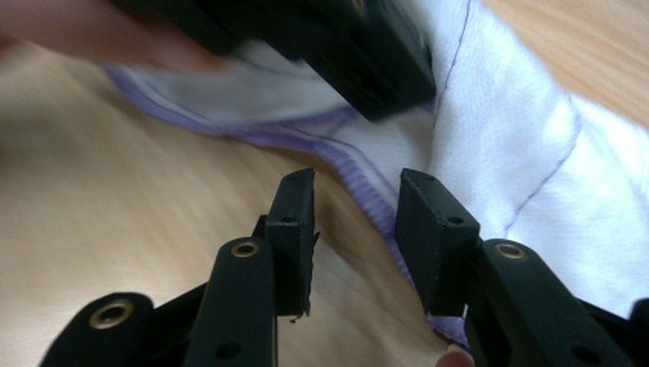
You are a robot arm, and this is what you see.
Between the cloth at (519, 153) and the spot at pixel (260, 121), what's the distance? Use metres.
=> Around 0.098 metres.
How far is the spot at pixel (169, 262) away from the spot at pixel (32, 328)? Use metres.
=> Around 0.043 metres, point to point.
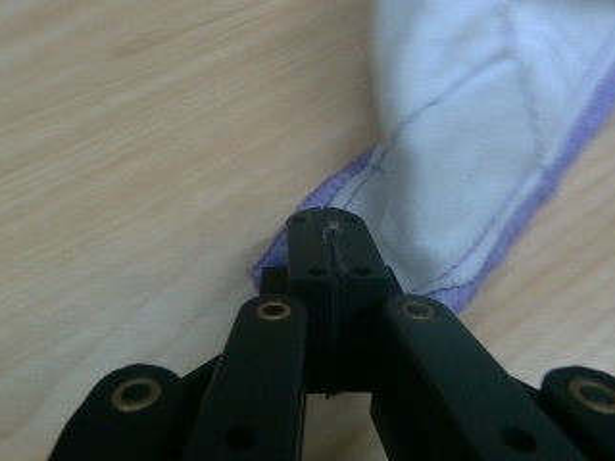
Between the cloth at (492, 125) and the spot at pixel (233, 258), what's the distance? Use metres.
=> Around 0.078 metres.
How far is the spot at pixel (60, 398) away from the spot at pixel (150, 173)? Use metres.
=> Around 0.068 metres, point to point.
